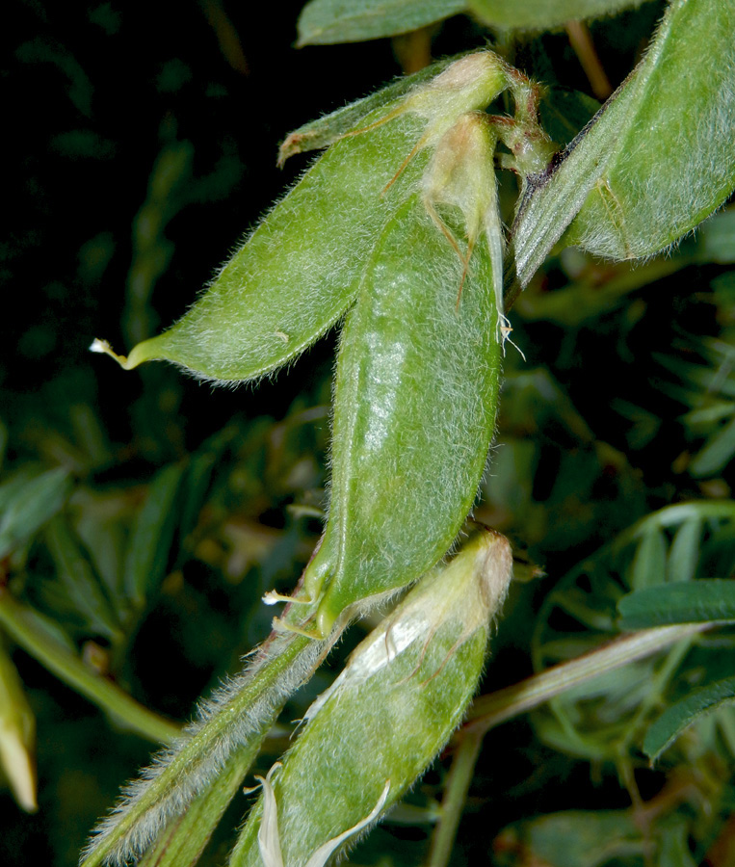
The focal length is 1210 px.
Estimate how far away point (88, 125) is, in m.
0.112
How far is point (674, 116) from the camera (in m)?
0.065
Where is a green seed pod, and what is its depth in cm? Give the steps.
Location: (408, 413)
Opposite edges: (328, 633), (447, 209)
Span in the image = sqrt((447 - 328)^2 + (633 - 209)^2) = 440 px
True span ≈ 2.4 cm
Depth = focal length * true span / span in the image = 1210 * 2.4 / 440 = 6.6 cm
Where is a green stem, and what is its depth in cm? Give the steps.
Location: (574, 674)
Opposite edges: (464, 726), (709, 622)
Span in the image = sqrt((709 - 464)^2 + (726 - 622)^2) = 266 px
True span ≈ 2.0 cm
Depth = focal length * true span / span in the image = 1210 * 2.0 / 266 = 9.1 cm
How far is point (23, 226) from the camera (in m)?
0.111
